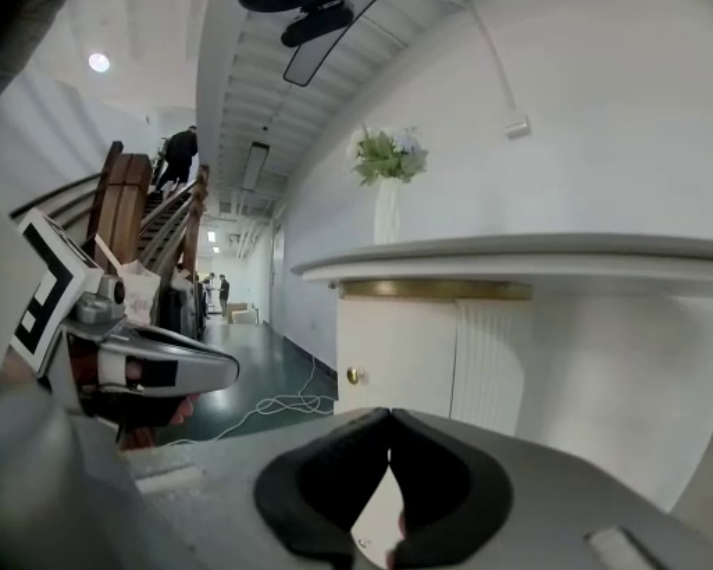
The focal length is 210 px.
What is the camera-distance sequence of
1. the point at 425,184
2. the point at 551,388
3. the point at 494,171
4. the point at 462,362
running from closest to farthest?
the point at 462,362, the point at 551,388, the point at 494,171, the point at 425,184

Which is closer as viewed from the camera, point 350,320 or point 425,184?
point 350,320

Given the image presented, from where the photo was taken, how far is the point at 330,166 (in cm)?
193.1

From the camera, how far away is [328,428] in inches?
3.11

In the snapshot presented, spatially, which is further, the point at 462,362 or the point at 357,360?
the point at 357,360

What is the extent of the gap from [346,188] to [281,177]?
2494 mm

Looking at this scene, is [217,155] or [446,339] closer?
[446,339]

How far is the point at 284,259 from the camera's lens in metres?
3.170

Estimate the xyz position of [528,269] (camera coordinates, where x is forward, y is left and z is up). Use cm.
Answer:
(13.3, -13.4, 1.6)

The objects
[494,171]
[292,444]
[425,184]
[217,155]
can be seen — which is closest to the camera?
[292,444]

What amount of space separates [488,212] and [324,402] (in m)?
1.380

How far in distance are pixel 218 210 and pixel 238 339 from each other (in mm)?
3128

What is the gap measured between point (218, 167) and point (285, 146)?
1334 millimetres

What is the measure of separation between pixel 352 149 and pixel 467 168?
55.1 centimetres

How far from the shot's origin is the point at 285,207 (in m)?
3.350

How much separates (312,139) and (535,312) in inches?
117.74

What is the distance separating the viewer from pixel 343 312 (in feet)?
1.156

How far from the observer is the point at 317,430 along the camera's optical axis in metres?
0.077

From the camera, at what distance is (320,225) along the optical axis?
198.7 centimetres

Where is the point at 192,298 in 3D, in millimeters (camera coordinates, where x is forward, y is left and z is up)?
(2252, 1970, -116)

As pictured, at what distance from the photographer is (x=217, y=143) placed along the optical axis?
2407 mm

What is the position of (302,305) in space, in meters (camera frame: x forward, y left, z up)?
(2.353, 0.611, -0.220)

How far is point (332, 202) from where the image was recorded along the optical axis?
70.19 inches
